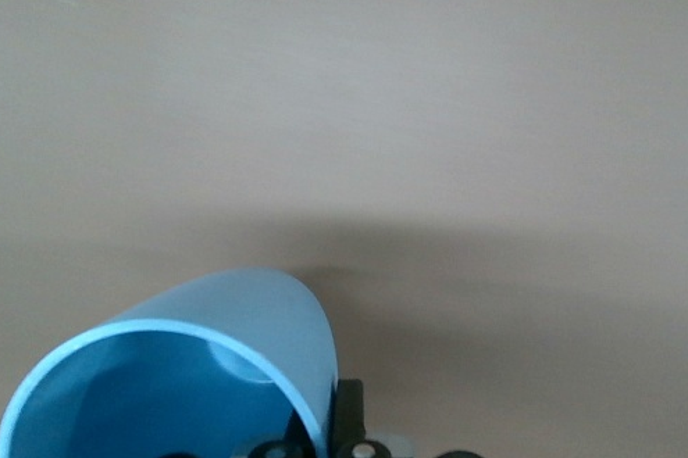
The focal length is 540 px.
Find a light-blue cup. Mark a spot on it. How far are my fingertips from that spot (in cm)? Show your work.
Where the fingertips would meet: at (330, 411), depth ≈ 16.4 cm
Light-blue cup: at (203, 369), depth ≈ 20.1 cm
Ahead = object depth − fingertip depth = 20.1 − 16.4 = 3.7 cm
Right of the fingertips ≈ -5.0 cm
Down from the fingertips ≈ -0.2 cm
Distance = √(ahead² + right² + down²) = √(3.7² + (-5.0)² + (-0.2)²) = 6.2 cm
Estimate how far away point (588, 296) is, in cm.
29.5
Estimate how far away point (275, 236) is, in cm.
29.3
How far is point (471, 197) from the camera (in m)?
0.287
